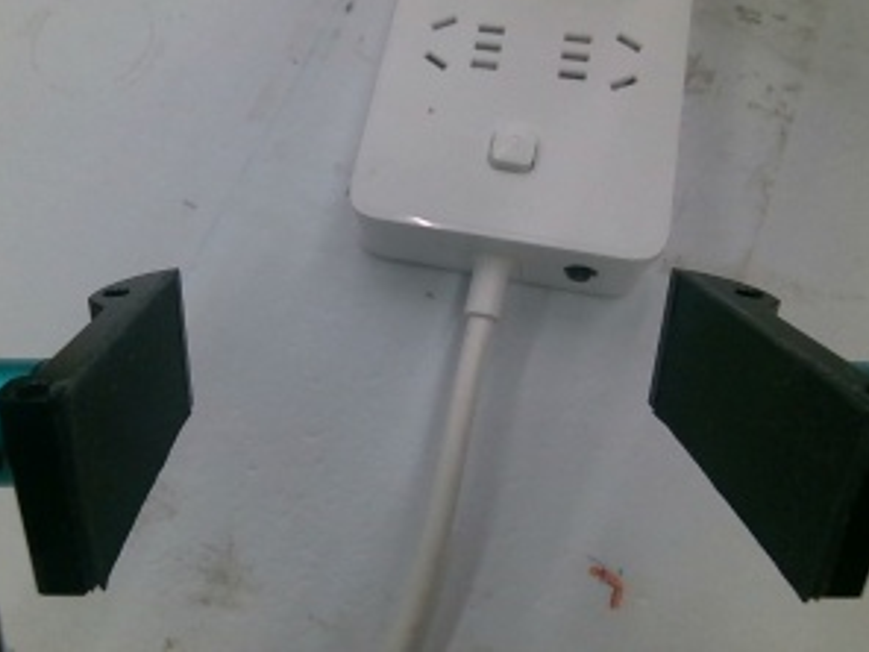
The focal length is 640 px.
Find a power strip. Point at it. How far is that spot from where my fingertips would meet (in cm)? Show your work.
Where the fingertips would meet: pixel (418, 341), depth ≈ 11.4 cm
Power strip: pixel (518, 160), depth ≈ 17.2 cm
Ahead = object depth - fingertip depth = 17.2 - 11.4 = 5.8 cm
Right of the fingertips ≈ 3.2 cm
Down from the fingertips ≈ -4.5 cm
Total distance = √(ahead² + right² + down²) = √(5.8² + 3.2² + (-4.5)²) = 8.0 cm
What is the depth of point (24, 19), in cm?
25.4
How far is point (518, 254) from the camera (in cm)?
17.5
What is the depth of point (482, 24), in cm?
19.0
